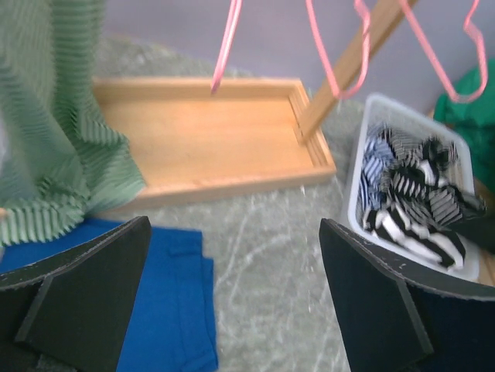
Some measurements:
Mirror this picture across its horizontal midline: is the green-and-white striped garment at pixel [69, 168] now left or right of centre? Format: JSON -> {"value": "left"}
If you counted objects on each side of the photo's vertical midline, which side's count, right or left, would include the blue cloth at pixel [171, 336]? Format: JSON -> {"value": "left"}
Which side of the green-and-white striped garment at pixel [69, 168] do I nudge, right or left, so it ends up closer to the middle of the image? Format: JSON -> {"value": "left"}
